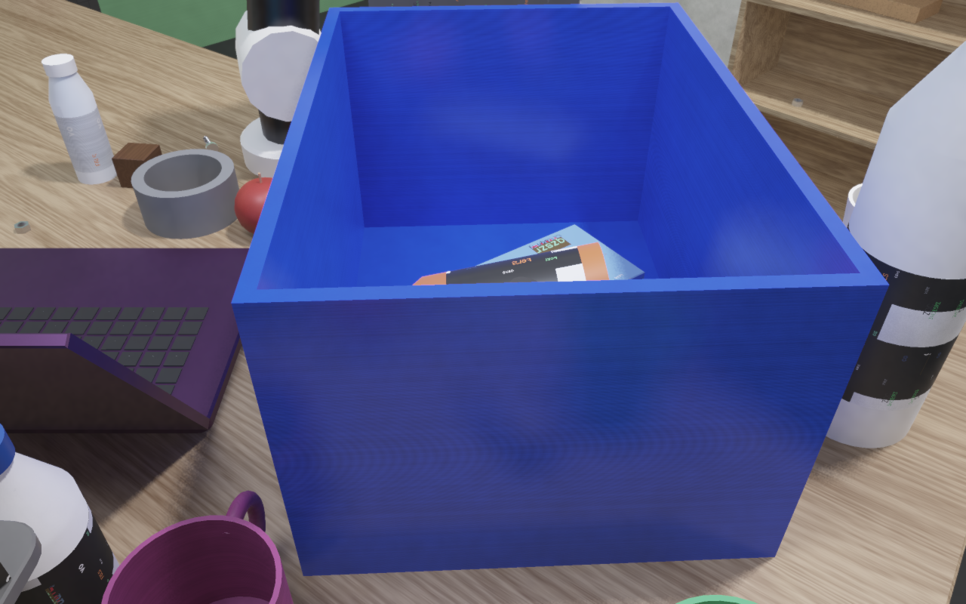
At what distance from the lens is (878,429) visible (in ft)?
1.804

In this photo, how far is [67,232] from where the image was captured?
78.2 cm

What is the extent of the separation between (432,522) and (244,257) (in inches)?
14.93

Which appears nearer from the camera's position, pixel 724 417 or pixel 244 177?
pixel 724 417

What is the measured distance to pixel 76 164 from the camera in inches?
33.19

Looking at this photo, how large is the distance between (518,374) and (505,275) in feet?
0.480

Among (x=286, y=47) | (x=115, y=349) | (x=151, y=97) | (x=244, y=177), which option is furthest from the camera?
(x=151, y=97)

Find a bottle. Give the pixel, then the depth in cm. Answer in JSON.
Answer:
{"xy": [78, 121], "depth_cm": 81.1}

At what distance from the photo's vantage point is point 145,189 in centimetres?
75.5

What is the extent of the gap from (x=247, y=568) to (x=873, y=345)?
16.52 inches

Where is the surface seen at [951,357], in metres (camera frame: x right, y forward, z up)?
(0.389, 0.638, -0.046)

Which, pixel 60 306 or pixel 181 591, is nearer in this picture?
pixel 181 591

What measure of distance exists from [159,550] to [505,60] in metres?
0.479

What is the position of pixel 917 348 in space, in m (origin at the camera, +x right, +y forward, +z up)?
(0.283, 0.500, -0.030)

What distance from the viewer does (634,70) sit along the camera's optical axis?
2.269 ft

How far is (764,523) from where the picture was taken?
0.468 m

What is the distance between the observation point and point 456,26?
0.659 m

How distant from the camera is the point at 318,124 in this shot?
0.530m

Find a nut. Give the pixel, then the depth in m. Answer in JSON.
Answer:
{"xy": [22, 227], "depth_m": 0.776}
